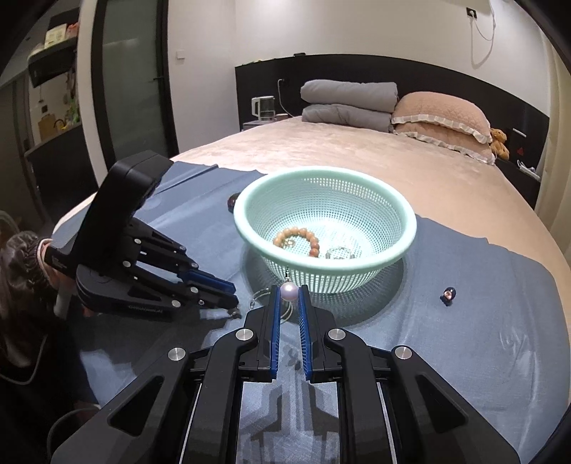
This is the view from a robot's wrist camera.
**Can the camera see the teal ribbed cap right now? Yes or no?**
no

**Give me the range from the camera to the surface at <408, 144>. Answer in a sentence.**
I'd say 86.4 cm.

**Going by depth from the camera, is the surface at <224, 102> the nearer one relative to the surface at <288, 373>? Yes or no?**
no

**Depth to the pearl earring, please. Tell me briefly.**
About 12.7 cm.

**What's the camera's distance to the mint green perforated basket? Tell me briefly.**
Roughly 19.8 cm.

